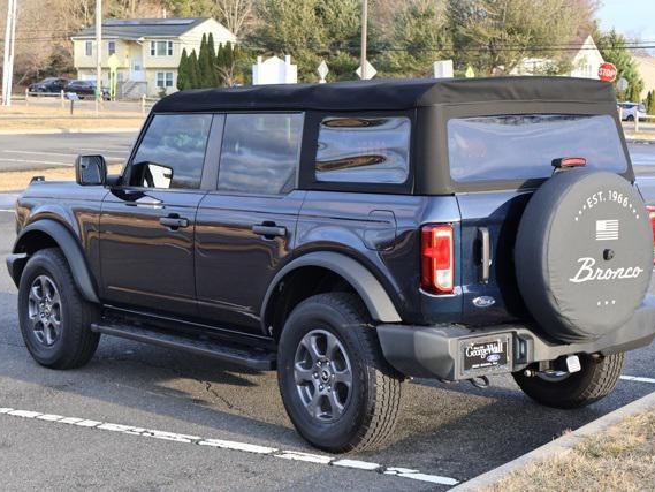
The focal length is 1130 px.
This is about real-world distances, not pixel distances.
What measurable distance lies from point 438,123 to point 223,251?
1586 millimetres

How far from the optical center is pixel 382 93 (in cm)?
586

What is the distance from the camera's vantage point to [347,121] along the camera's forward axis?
6.09m

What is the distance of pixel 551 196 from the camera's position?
18.0ft

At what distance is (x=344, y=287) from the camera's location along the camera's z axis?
6.07 meters

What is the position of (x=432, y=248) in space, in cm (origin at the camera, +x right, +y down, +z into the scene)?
(50, 1, 540)

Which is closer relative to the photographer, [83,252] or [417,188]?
[417,188]

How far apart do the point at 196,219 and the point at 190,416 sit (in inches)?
45.8

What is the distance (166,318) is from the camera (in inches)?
281

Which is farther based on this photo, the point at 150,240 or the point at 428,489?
the point at 150,240

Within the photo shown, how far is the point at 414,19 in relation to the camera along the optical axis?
226ft

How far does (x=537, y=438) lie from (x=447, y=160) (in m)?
1.70

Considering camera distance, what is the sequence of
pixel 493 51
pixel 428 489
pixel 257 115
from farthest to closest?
pixel 493 51, pixel 257 115, pixel 428 489

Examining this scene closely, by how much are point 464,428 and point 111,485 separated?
2074 mm

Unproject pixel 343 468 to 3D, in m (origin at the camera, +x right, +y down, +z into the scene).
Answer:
(0.08, 1.11, 5.67)

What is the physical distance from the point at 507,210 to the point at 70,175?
22.2 metres

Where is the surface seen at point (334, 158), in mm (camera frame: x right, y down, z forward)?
(37, -471, 6113)

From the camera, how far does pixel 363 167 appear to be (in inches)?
234

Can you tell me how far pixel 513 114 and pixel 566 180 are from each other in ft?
1.86

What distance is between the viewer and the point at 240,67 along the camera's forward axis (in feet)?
258

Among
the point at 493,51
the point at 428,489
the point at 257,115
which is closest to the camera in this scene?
the point at 428,489

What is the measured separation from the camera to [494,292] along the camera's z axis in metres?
5.63

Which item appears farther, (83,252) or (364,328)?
(83,252)
